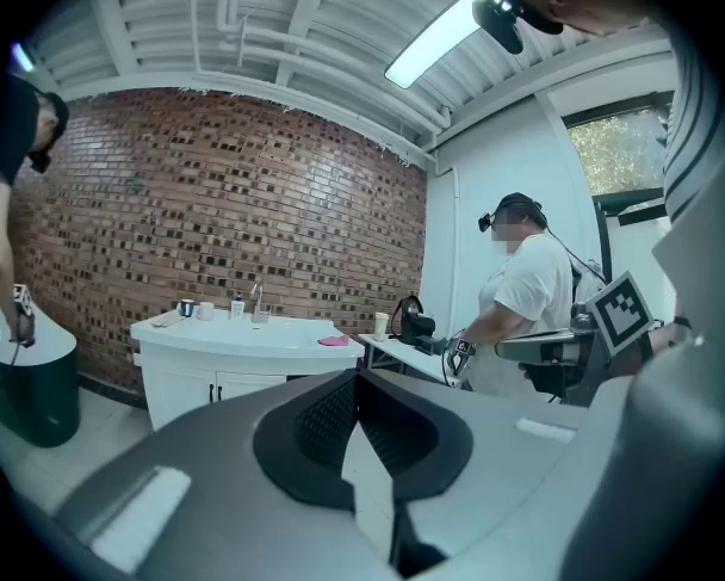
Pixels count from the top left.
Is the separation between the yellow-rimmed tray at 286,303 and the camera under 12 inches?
I don't see a yellow-rimmed tray.
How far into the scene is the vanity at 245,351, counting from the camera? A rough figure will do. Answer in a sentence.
From the viewpoint of this photo, the vanity at 245,351 is 23 inches away.
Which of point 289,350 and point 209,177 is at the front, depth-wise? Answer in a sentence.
In the comparison between point 289,350 and point 209,177, the closer to the camera is point 289,350.
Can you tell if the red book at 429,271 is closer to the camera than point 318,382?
I'd need a view that shows the red book, and this one doesn't.
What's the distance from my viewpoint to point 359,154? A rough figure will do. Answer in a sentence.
Point 359,154 is at a depth of 53 inches.
